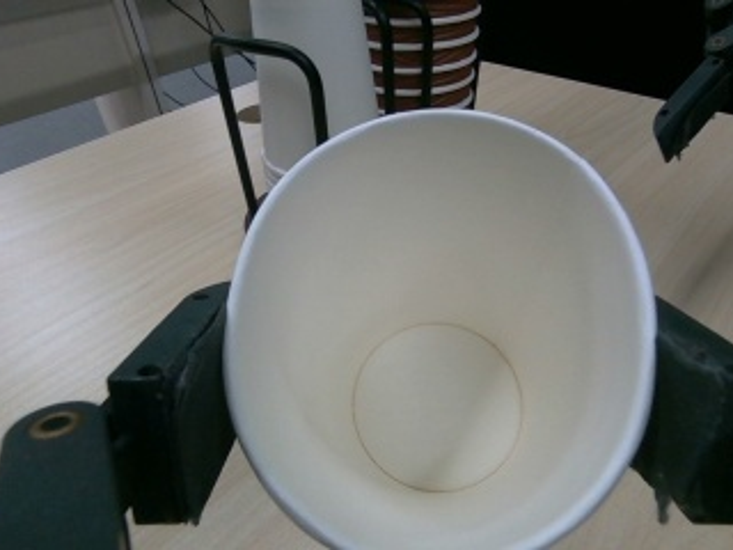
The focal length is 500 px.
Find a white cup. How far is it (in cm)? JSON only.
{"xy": [440, 340], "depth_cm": 13.8}
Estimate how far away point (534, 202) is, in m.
0.094
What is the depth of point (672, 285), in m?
0.272
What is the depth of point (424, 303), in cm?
13.3
